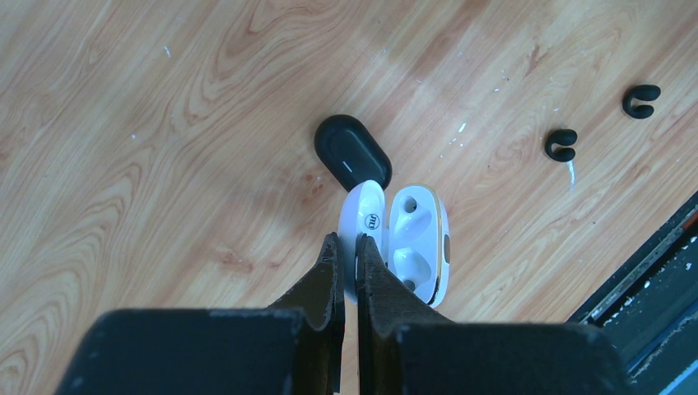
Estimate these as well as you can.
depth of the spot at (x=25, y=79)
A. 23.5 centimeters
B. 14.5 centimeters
A. 23.5 centimeters
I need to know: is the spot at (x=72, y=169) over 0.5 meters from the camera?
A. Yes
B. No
B. No
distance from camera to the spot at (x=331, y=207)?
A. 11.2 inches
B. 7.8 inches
A. 11.2 inches
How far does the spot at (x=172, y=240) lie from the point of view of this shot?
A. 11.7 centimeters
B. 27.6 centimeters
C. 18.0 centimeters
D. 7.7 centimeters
B. 27.6 centimeters
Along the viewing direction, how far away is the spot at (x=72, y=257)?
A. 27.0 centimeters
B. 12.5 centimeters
A. 27.0 centimeters
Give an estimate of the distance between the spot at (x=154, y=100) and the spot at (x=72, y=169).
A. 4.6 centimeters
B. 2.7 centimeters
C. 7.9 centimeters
C. 7.9 centimeters
